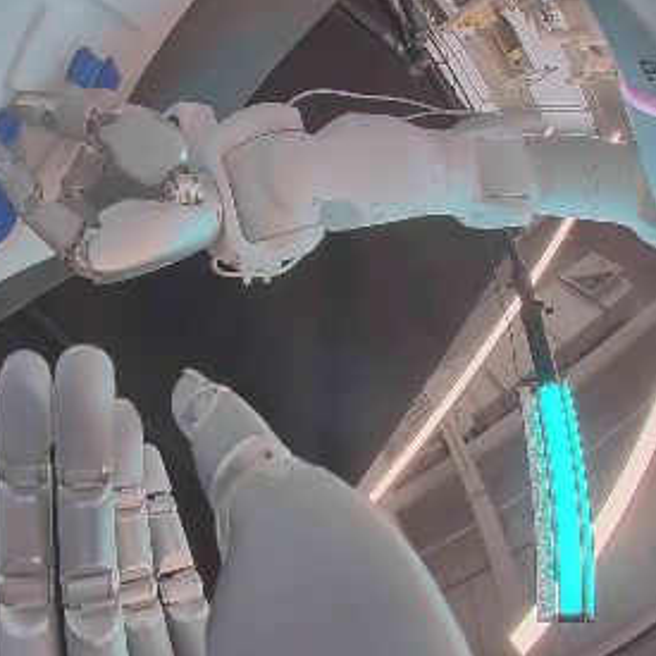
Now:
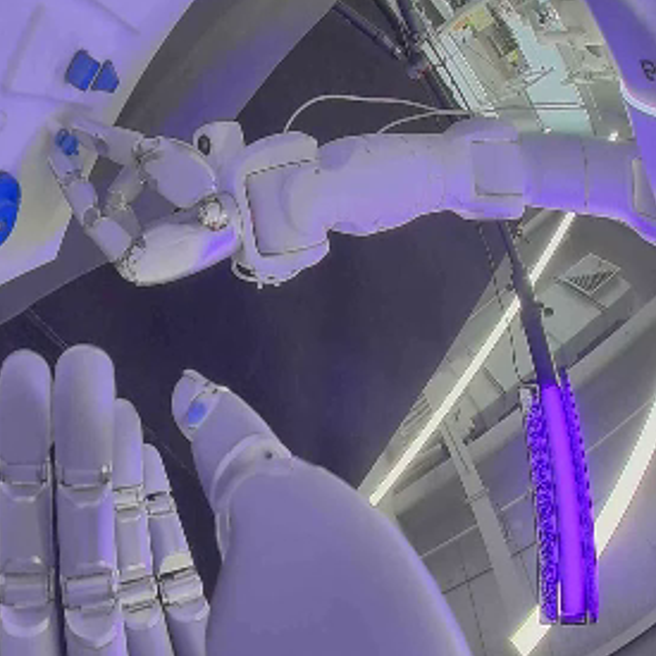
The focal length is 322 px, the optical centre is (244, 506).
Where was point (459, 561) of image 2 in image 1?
[458, 559]
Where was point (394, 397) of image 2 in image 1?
[395, 394]
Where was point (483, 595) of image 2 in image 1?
[482, 593]
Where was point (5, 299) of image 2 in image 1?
[7, 293]
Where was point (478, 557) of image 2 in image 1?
[477, 555]
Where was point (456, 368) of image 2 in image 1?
[457, 366]
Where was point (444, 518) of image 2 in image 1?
[444, 516]
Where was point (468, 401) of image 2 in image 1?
[468, 400]
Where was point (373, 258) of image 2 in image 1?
[374, 255]
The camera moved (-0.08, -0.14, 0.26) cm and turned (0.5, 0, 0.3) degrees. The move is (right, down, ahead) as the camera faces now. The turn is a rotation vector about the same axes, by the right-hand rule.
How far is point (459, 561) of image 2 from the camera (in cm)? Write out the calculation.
Match in image 1: (458, 559)
Lens distortion: too large to triangulate
Depth by eye ≈ 201.0 cm
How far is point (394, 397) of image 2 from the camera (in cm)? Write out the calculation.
Match in image 1: (395, 394)
Lens distortion: too large to triangulate
Depth by eye ≈ 114.8 cm
